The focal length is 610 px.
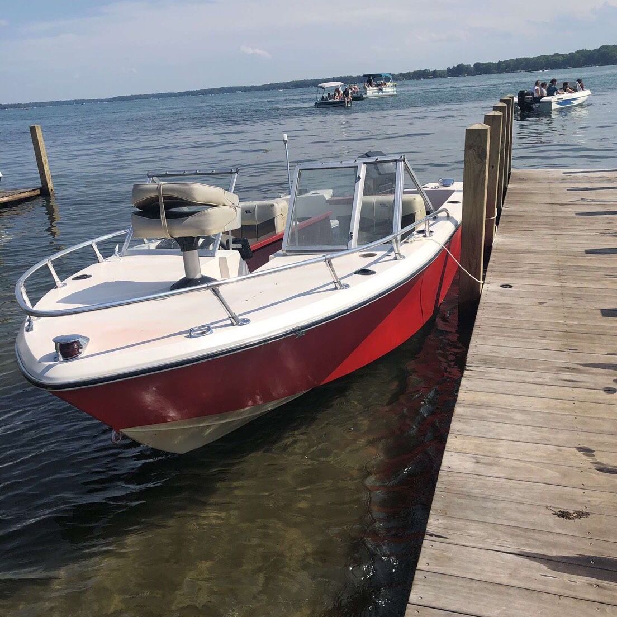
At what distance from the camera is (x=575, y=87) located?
36.7 meters

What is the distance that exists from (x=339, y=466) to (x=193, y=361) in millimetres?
1520

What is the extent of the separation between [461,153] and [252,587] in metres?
20.0

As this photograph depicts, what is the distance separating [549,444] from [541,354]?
4.09ft

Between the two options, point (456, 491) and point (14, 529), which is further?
point (14, 529)

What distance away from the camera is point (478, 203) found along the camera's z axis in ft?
20.8

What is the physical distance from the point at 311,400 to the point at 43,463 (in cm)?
237

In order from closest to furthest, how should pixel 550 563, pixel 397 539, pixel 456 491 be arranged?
pixel 550 563 < pixel 456 491 < pixel 397 539

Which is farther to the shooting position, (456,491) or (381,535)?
(381,535)

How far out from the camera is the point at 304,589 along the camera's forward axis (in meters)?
3.64

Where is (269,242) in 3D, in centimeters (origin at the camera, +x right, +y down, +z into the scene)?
(-49, -82, 763)

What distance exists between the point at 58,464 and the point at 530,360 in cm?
393

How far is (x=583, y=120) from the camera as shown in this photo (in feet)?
98.4

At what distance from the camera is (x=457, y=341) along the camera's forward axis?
273 inches

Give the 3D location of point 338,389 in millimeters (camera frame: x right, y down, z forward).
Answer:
(293, 776, 5902)

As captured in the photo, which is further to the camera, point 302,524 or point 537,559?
point 302,524

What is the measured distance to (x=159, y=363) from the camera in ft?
13.1

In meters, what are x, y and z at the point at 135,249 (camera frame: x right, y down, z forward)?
(-1.81, -0.62, 6.43)

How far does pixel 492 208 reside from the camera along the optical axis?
796 cm

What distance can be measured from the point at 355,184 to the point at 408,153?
57.3 ft

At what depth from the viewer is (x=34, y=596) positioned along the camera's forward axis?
380cm

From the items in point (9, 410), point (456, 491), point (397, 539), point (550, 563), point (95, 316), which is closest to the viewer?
point (550, 563)

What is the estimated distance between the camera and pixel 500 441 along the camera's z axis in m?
3.62
